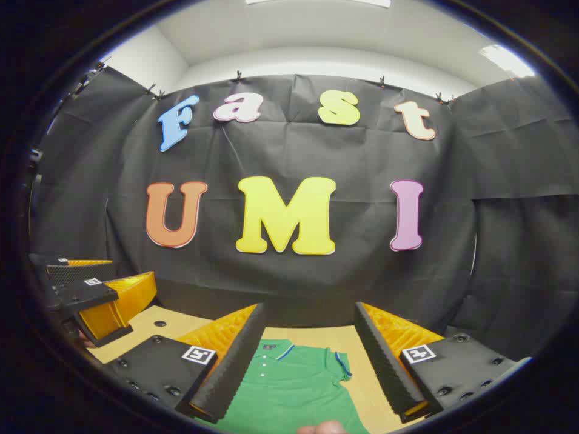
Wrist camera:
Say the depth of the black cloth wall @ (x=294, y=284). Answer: 64.3 cm
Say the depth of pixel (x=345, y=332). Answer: 58.1 cm
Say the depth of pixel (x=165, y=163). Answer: 69.0 cm
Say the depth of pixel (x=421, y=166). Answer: 67.0 cm
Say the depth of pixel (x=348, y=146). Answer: 71.8 cm
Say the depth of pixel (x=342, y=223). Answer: 66.5 cm
